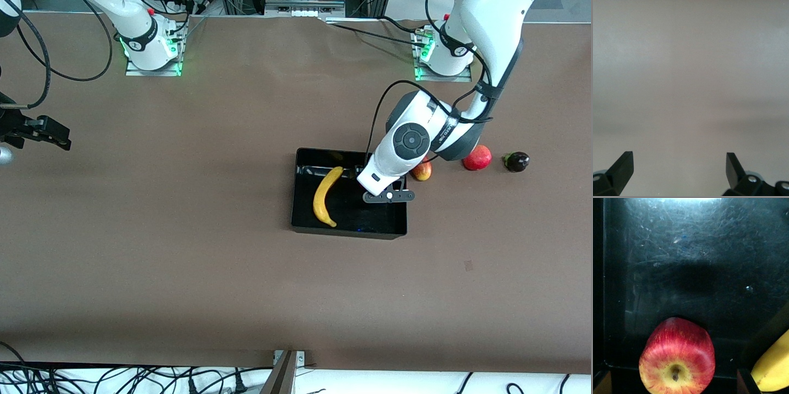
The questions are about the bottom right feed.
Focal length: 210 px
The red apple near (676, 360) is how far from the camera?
Approximately 17 centimetres.

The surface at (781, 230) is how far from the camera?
Approximately 20 centimetres.

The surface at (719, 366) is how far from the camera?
Approximately 25 centimetres.

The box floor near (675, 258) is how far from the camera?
Approximately 21 centimetres.

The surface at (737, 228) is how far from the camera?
Approximately 20 centimetres.

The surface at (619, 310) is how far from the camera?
Approximately 23 centimetres.

